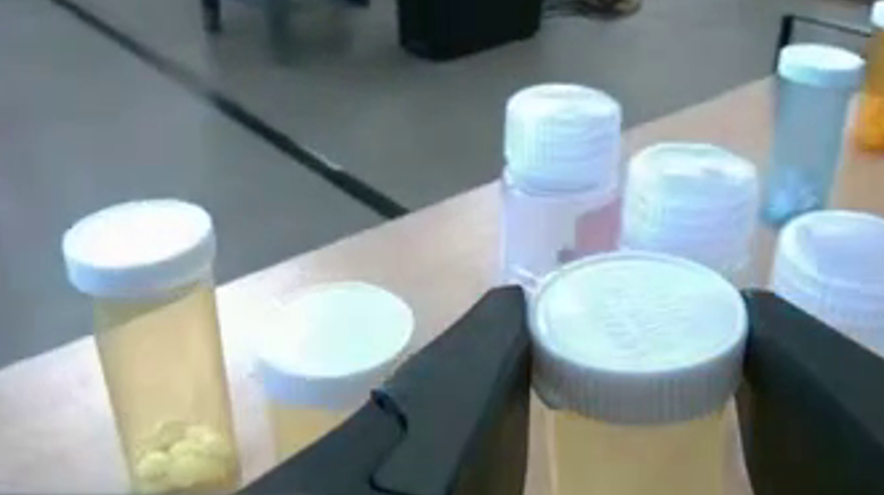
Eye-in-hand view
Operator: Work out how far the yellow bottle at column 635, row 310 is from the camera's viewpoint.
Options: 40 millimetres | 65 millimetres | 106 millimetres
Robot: 106 millimetres
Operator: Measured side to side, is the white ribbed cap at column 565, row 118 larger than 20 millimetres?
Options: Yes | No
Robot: Yes
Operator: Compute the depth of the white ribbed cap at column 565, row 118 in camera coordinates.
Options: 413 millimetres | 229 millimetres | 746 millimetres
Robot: 229 millimetres
